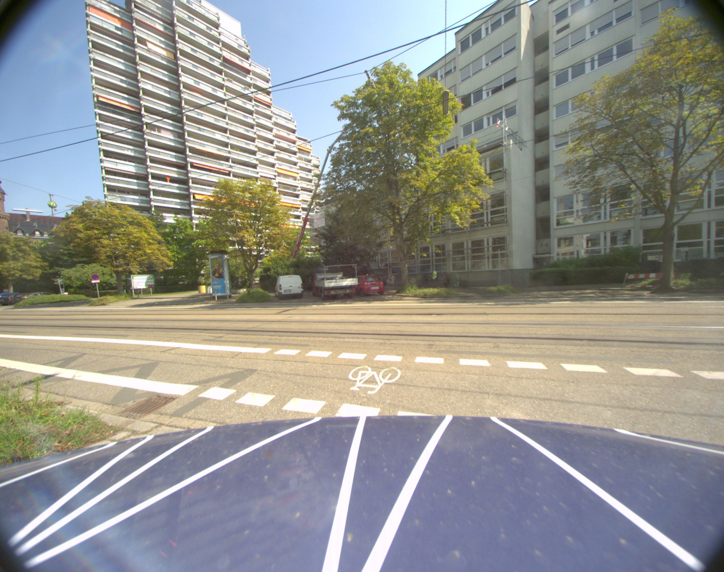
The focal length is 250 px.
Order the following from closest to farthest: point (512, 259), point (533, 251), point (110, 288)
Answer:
point (512, 259), point (533, 251), point (110, 288)

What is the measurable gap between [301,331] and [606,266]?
70.5 ft

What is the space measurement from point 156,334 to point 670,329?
44.8 feet

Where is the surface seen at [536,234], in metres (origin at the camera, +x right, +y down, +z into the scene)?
(19.84, -6.27, 29.13)

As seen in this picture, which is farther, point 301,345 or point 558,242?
point 558,242

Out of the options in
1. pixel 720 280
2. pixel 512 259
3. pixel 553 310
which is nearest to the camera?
pixel 553 310

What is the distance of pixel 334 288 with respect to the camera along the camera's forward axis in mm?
15445

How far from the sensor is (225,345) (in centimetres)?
659

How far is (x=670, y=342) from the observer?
15.3 ft

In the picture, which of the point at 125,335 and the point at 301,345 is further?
the point at 125,335

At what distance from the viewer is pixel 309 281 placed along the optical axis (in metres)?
24.7

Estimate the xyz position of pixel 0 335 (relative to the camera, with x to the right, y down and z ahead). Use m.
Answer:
(-14.23, 1.84, 9.96)

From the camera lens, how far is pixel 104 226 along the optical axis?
2524cm

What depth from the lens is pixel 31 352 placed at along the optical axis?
6.91 metres

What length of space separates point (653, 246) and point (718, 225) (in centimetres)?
403

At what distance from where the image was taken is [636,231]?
2059 cm

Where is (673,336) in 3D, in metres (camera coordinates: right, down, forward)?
(6.14, 0.94, 5.03)

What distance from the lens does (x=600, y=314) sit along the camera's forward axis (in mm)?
7480

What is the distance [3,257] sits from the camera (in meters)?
36.3

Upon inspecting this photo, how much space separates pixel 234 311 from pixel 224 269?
34.2 feet

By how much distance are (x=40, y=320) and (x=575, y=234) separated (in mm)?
39179

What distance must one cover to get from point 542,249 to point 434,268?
11.1 m

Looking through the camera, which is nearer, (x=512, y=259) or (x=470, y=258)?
(x=512, y=259)
